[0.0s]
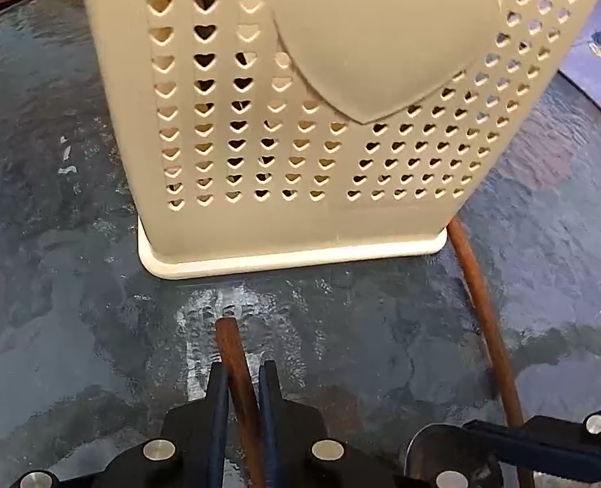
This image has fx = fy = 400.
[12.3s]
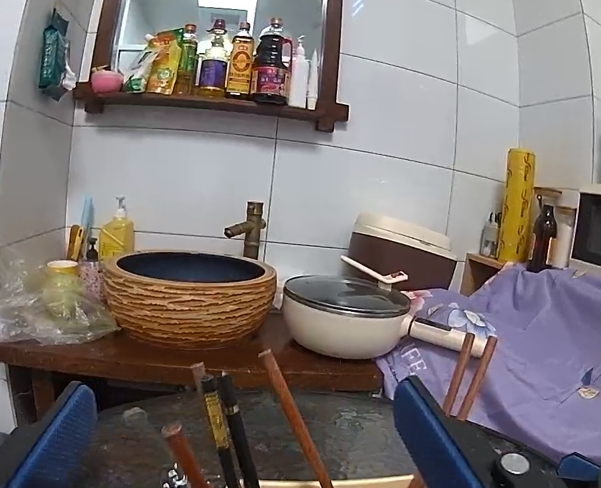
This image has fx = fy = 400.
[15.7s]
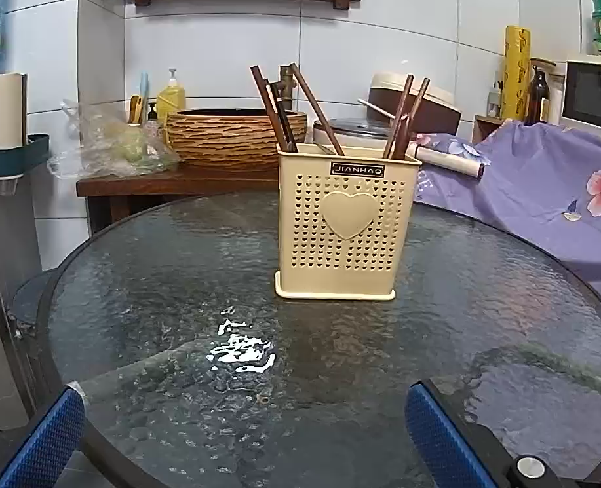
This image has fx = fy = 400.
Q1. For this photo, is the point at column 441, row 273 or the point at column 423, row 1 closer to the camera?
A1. the point at column 441, row 273

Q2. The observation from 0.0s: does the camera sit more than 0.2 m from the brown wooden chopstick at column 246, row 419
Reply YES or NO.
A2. NO

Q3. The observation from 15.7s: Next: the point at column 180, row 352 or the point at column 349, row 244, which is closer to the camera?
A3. the point at column 180, row 352

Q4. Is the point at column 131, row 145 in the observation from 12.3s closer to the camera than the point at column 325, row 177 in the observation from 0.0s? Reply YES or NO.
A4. NO

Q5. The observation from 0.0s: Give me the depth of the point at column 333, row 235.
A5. roughly 0.152 m

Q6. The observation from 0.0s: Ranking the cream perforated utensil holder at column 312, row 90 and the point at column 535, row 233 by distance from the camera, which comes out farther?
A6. the point at column 535, row 233

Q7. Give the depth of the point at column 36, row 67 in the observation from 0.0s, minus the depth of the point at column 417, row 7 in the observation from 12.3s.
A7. -0.942 m

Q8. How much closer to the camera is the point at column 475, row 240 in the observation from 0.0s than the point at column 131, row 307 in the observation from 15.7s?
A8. 0.201 m

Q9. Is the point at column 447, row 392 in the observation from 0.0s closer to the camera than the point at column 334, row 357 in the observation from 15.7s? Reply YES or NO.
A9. YES

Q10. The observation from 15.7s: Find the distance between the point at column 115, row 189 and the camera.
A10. roughly 0.898 m

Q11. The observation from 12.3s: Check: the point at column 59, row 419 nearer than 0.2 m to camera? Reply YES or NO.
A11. YES

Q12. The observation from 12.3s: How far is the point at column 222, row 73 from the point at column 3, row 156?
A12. roughly 0.598 m

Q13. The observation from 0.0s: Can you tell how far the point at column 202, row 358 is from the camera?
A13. roughly 0.132 m

